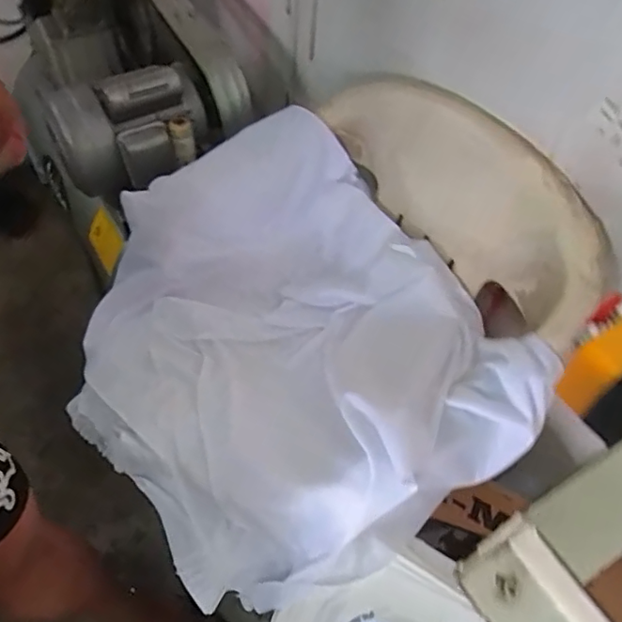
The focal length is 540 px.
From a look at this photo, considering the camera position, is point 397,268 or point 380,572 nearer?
point 380,572

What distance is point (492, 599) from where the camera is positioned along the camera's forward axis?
37.1cm

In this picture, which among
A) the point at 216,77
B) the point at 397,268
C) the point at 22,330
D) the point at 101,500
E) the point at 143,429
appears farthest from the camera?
the point at 22,330

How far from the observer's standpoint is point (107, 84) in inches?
33.79

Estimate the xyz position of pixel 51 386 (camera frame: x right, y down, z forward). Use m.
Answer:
(-0.645, 0.187, 1.325)

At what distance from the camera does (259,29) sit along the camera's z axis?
1.129 m

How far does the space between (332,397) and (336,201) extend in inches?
14.60

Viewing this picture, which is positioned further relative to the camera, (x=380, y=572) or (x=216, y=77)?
(x=216, y=77)

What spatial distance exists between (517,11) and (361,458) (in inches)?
19.43

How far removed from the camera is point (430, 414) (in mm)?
604

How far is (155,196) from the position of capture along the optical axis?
83.4cm

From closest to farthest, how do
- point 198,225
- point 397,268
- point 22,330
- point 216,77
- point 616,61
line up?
point 616,61 < point 397,268 < point 198,225 < point 216,77 < point 22,330

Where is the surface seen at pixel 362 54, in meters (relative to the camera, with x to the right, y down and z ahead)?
(0.088, -0.441, 0.912)

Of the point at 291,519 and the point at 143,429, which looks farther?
the point at 143,429

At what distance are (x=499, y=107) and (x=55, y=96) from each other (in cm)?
71.4

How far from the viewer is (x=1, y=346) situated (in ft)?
4.511

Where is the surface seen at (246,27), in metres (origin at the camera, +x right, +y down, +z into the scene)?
(-0.142, -0.627, 1.164)

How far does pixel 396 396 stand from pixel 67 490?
84.3 centimetres

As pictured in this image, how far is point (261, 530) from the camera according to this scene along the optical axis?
0.619 metres

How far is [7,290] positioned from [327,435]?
4.019 feet

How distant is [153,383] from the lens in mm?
755

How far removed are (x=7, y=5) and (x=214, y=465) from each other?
4.096 ft

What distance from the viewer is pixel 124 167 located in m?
0.917
